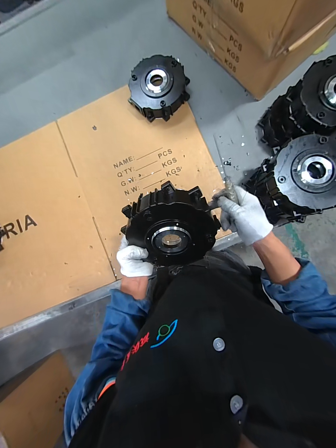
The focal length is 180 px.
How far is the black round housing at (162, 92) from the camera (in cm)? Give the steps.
Endpoints: (152, 55), (152, 121)
True size ~ 21.0 cm
Size in the image = 121 - 55 = 66 px
Distance from the camera = focal length * true size / size in the image = 180 * 21.0 / 66 = 57.3 cm
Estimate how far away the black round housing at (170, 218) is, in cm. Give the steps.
Endpoints: (127, 243), (205, 198)
True size ~ 18.2 cm
Size in the image = sqrt((205 - 127)**2 + (243 - 198)**2) = 90 px
Distance from the camera = focal length * true size / size in the image = 180 * 18.2 / 90 = 36.4 cm
